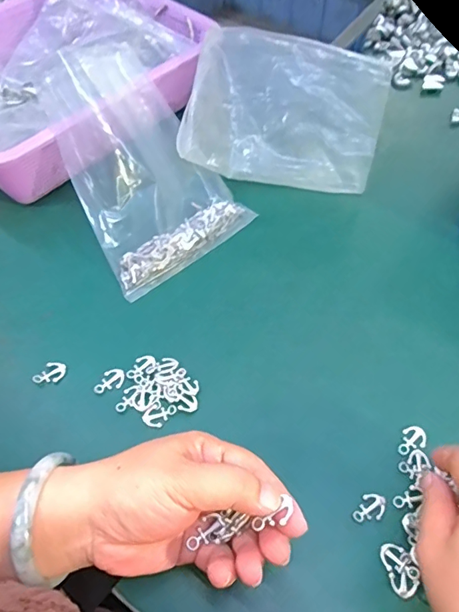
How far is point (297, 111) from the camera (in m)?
0.399
